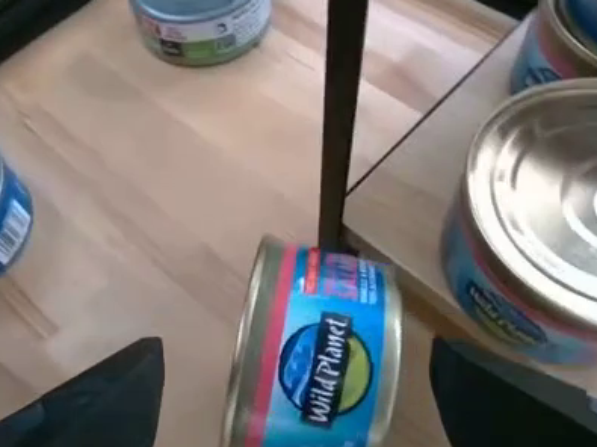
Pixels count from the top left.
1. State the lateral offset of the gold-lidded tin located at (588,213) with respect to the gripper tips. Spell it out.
right by eight centimetres
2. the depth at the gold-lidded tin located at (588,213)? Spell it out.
fourteen centimetres
